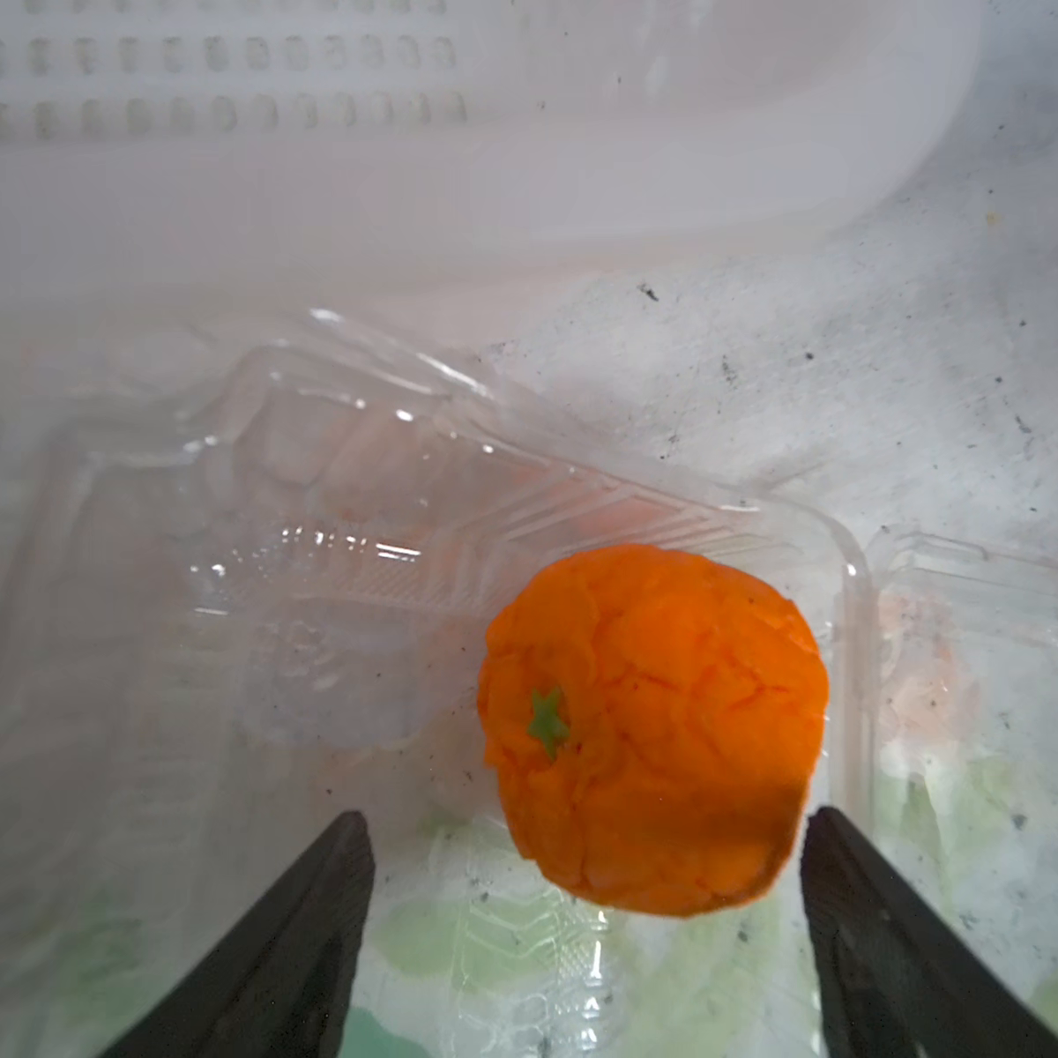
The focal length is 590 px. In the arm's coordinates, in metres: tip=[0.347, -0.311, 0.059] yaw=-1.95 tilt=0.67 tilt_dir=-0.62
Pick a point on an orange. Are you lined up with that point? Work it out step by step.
Orange: pixel (650, 727)
Going straight down, the gripper lands at: (596, 848)
Error right in the image: about 0.007 m
Error up in the image: about 0.018 m
Image right, in the arm's axes = (cos(yaw), sin(yaw)) = (cos(-1.95), sin(-1.95)) = (-0.370, -0.929)
Image up, in the arm's axes = (-sin(yaw), cos(yaw)) = (0.929, -0.370)
Move = error right * image right + error up * image up = 0.007 * (-0.370, -0.929) + 0.018 * (0.929, -0.370) = (0.014, -0.013) m
Goal = tip + move = (0.347, -0.311) + (0.014, -0.013) = (0.361, -0.324) m
Length of the move = sqrt(0.014^2 + (-0.013)^2) = 0.019 m
Lined up (within 0.02 m)? 0.019 < 0.02, so yes
